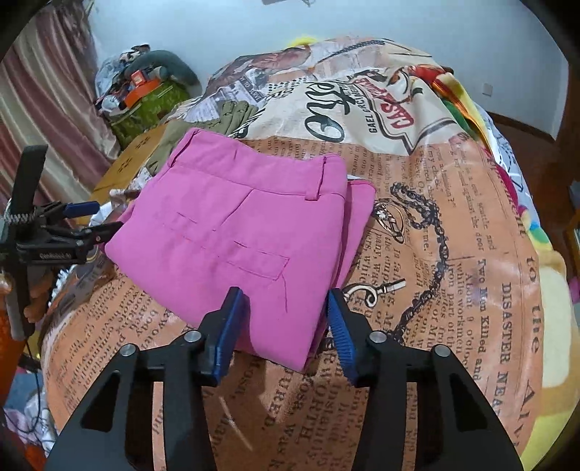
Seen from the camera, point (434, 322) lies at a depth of 13.5 centimeters.
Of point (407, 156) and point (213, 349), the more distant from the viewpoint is point (407, 156).
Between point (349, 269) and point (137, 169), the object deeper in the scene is point (137, 169).
